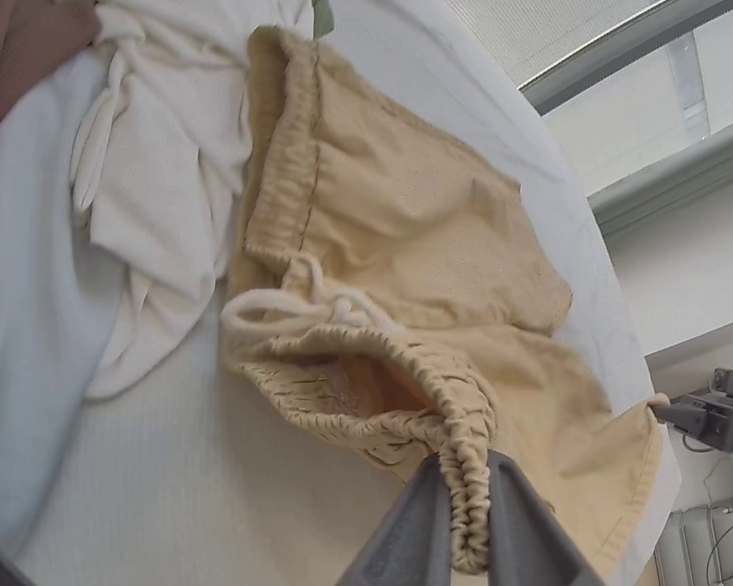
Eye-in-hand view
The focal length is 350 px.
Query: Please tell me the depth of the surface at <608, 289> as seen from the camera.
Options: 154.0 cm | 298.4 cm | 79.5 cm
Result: 79.5 cm
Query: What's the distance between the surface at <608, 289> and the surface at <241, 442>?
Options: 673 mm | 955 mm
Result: 955 mm
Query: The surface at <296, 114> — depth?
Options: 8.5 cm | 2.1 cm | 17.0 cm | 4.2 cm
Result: 17.0 cm
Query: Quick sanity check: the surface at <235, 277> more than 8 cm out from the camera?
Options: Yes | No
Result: Yes
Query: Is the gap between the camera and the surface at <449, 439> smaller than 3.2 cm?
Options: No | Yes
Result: No
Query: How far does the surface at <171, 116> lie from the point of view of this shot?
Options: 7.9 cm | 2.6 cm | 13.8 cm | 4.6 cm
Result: 13.8 cm
